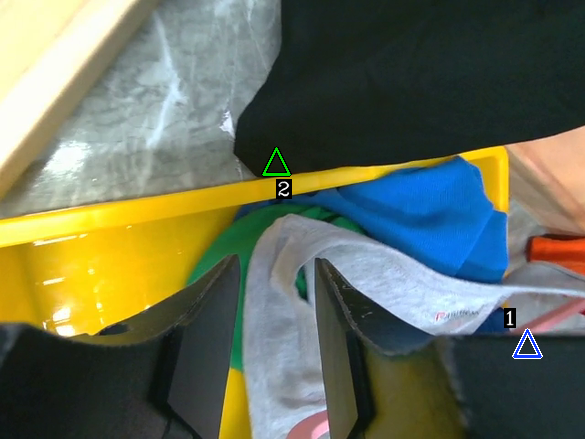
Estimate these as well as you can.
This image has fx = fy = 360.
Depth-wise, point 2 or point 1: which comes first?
point 1

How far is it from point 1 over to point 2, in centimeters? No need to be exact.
19

